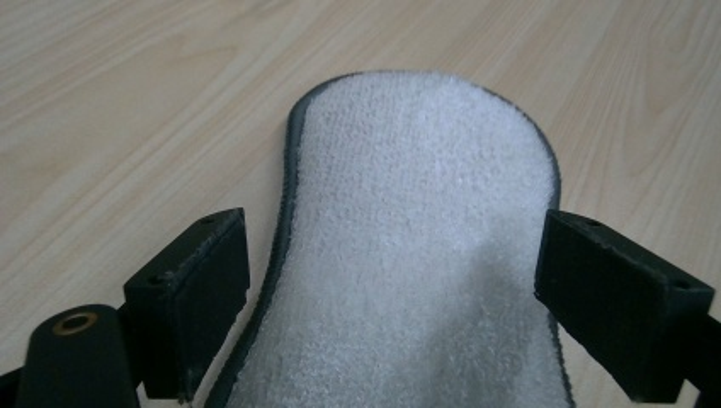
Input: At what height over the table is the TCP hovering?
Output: About 16 millimeters
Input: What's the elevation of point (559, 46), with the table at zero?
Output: About 0 millimeters
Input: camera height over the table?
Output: About 120 millimeters
